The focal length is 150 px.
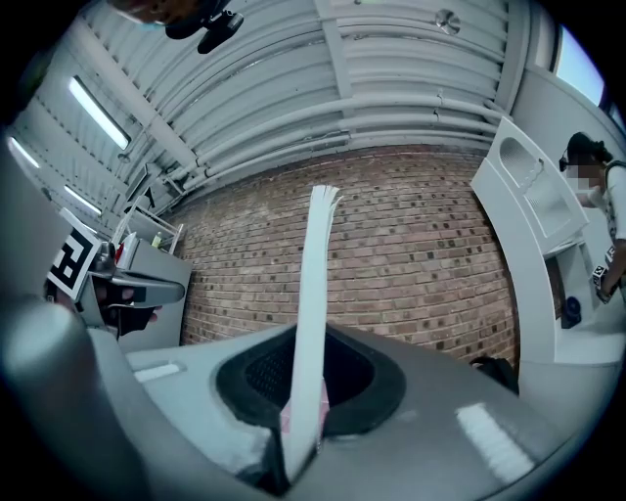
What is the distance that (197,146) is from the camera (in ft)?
4.20

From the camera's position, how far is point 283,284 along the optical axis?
0.85 meters

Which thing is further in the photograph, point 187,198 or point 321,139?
point 187,198

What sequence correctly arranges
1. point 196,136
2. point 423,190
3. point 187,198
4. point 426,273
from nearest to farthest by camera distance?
point 426,273
point 423,190
point 196,136
point 187,198

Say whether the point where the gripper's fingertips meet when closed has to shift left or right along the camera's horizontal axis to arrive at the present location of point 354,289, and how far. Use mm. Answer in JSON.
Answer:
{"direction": "right", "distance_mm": 216}

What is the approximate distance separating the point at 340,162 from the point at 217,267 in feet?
4.34

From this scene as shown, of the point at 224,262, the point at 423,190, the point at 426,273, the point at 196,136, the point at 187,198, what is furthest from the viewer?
the point at 187,198

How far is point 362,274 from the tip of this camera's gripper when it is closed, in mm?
706

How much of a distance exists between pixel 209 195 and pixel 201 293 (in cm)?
120.8

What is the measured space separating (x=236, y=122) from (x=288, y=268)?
1.60 meters

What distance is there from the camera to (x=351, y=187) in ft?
3.30

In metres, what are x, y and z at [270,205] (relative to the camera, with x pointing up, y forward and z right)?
(0.359, 1.133, -0.352)

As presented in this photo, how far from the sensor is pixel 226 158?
1197mm

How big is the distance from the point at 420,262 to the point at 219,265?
53.33 inches

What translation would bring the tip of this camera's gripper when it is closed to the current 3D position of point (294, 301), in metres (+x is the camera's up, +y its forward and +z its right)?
(-0.231, 0.685, -0.101)

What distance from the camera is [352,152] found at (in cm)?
117.4

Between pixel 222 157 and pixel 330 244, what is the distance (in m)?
1.37

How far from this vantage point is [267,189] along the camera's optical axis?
123.3cm

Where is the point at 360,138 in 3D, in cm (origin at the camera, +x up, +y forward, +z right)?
(96.4, 106.1, 39.6)

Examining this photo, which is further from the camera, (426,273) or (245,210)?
(245,210)

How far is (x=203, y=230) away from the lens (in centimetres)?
127.5

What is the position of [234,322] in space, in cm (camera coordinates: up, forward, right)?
(-46.0, 82.8, -51.3)

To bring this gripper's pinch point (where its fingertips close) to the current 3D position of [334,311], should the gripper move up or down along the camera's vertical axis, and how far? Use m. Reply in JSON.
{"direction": "down", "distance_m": 0.259}

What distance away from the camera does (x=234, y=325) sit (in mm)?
820

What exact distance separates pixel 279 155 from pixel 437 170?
1.35 m

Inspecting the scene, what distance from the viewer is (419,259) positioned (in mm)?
705

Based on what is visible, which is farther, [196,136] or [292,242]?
[196,136]
